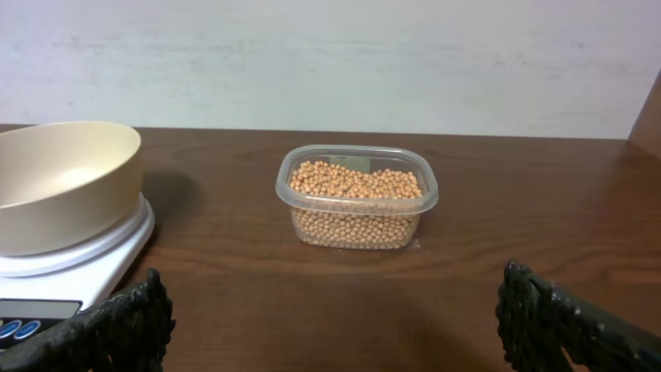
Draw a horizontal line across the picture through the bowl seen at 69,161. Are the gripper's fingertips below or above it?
below
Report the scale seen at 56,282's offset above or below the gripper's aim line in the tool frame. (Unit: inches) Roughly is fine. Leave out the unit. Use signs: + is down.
5
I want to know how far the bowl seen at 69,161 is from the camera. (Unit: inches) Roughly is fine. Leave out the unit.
14
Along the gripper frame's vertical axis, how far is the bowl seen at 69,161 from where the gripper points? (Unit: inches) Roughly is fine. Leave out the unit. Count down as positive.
2
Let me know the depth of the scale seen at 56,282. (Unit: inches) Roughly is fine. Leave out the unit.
11
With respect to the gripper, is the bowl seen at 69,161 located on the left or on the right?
left
